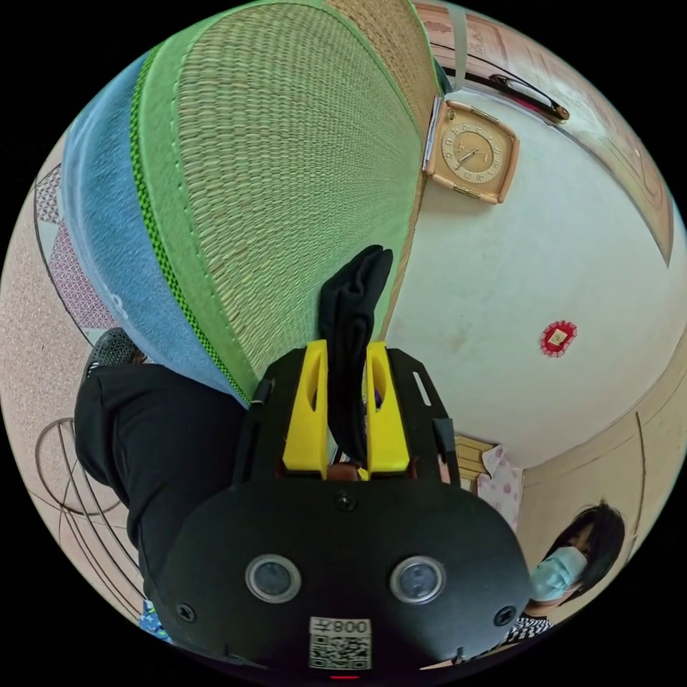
Looking at this photo, what's the depth of pixel <323, 283> in m?
Answer: approx. 0.219 metres
